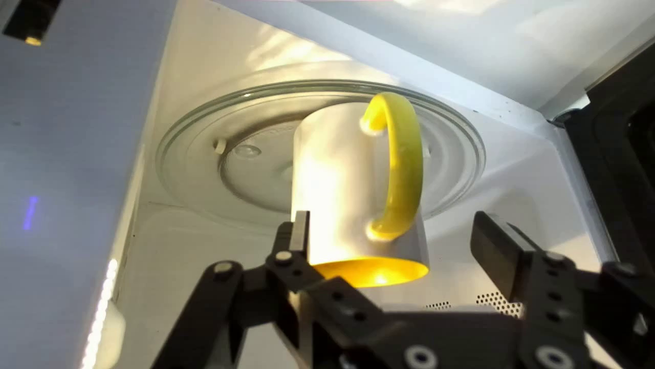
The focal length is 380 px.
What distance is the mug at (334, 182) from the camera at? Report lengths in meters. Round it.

0.21 meters

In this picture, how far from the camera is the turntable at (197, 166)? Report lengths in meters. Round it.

0.29 meters

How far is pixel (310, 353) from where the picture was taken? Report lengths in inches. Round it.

4 inches

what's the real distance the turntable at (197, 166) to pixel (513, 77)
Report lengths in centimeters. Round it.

25 centimeters

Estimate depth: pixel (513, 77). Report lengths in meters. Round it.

0.28 meters

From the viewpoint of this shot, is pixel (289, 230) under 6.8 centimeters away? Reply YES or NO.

NO

